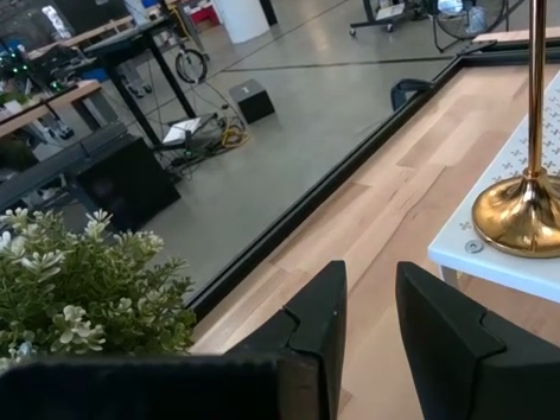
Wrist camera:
**Question:** What is the Euclidean distance from the gripper fingertips to the brass holder at x=538, y=211?
**Answer:** approx. 13.5 centimetres

**Question:** How far is the plant at x=61, y=293 from the tool's pointing line, up or down, in the wrist camera image?
**Answer:** down by 8.5 centimetres

**Question:** Would the gripper still be short of the plant at x=61, y=293 after advancing 6 centimetres in the direction it points? True or false?
**Answer:** true

**Question:** For alignment with the plant at x=61, y=293, would you move the gripper left or right?
**Answer:** left

